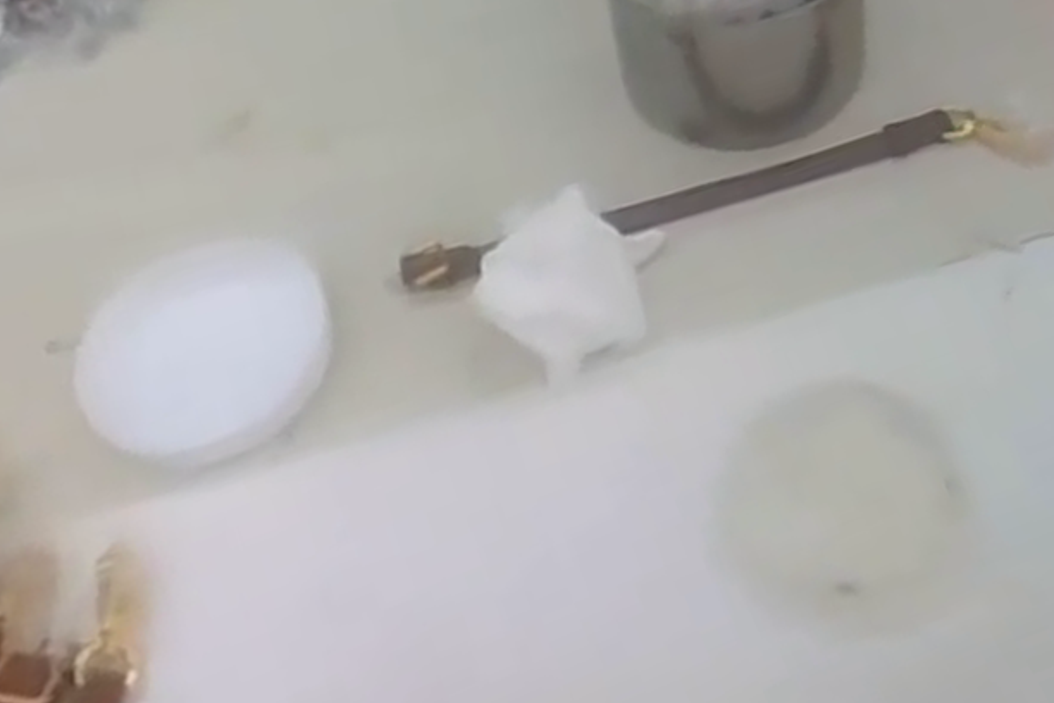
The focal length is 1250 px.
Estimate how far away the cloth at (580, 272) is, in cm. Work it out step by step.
Endpoints: (661, 233), (541, 362)
Physical span ≈ 8.2 cm
Span in the image = √((661 - 541)² + (362 - 233)²) = 176 px
Distance = focal length × physical span / span in the image = 1250 × 8.2 / 176 = 58.2 cm
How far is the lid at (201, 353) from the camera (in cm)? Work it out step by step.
Endpoints: (75, 355), (330, 355)
Physical span ≈ 11.8 cm
Span in the image = 330 - 75 = 255 px
Distance = focal length × physical span / span in the image = 1250 × 11.8 / 255 = 57.8 cm
